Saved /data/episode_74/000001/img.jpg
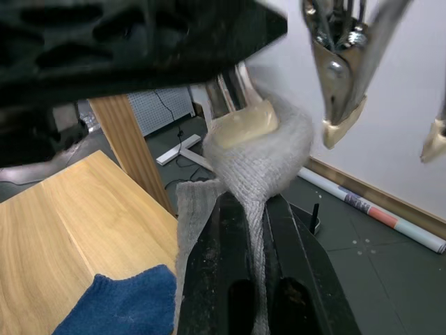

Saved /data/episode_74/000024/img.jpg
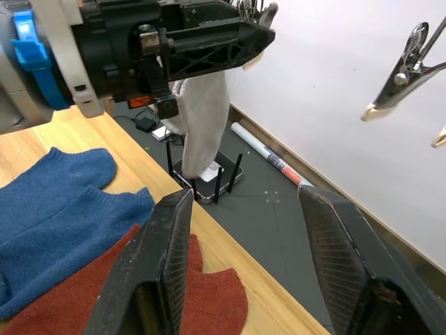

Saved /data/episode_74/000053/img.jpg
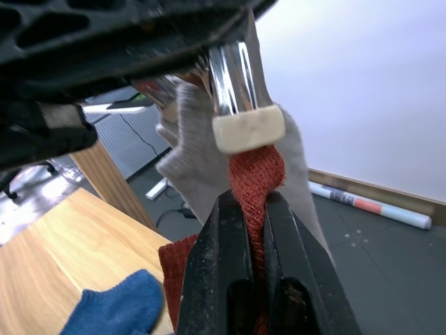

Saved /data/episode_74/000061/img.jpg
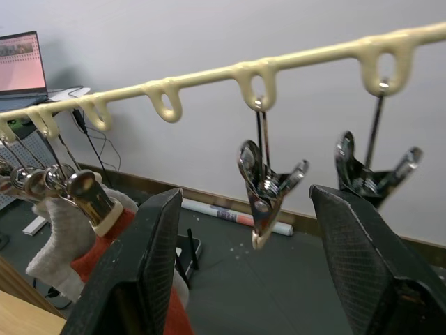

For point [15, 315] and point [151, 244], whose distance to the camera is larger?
Point [15, 315].

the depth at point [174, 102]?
152 mm.

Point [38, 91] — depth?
1093 mm.

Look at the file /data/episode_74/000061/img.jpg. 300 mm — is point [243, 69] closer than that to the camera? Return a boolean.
True

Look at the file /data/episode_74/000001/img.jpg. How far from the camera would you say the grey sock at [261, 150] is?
86 mm.

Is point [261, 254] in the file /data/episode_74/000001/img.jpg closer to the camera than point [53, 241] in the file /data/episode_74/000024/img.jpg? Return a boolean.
True

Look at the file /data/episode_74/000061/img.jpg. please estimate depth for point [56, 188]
181 mm.

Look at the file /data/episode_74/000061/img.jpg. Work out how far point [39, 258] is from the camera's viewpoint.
197 mm.

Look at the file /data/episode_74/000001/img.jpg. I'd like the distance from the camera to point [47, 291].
282 mm.

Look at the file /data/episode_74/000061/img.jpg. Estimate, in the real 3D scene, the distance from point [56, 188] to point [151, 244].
146 mm.

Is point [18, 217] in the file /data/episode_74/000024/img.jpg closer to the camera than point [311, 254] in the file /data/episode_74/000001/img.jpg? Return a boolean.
False

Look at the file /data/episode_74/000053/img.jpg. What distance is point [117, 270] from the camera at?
317 mm.

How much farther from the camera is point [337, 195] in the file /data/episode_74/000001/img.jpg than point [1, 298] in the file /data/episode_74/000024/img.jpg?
871 mm.

